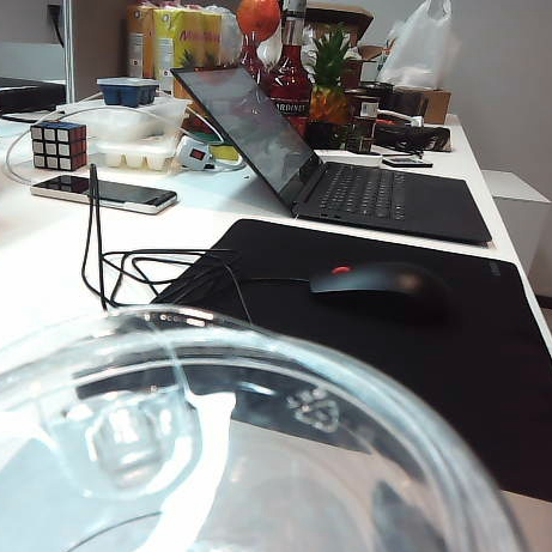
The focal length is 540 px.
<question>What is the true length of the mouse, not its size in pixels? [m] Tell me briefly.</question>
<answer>0.104 metres, roughly.</answer>
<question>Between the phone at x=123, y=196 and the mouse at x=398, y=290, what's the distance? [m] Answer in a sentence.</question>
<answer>The distance is about 0.356 metres.</answer>
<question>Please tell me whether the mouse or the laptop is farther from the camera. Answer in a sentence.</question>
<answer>That would be the laptop.</answer>
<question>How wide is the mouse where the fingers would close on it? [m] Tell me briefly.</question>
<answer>Looks like 0.041 metres.</answer>
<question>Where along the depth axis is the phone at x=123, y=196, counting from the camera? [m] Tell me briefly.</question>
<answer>Depth: 0.637 metres.</answer>
